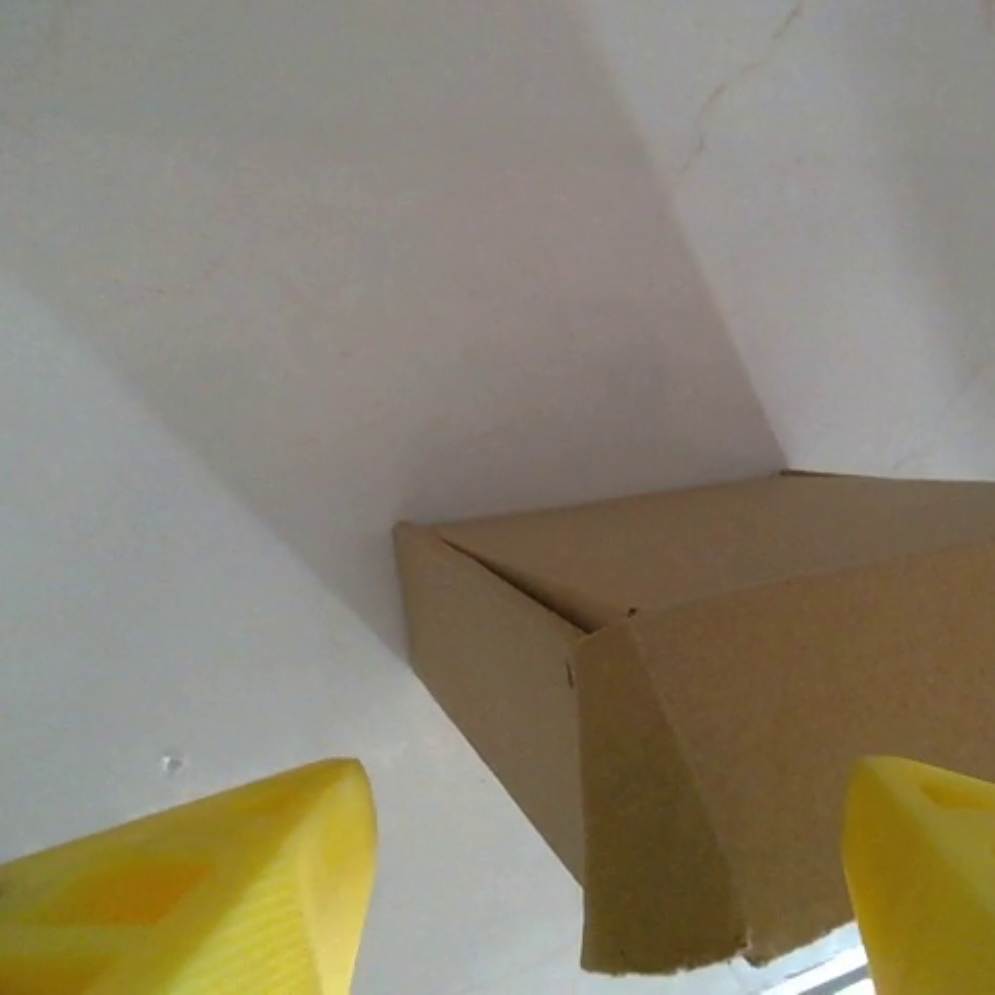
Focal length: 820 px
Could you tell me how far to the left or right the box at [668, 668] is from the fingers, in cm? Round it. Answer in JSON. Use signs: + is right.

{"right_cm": 1}

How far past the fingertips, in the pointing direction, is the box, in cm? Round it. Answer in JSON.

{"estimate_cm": 3}

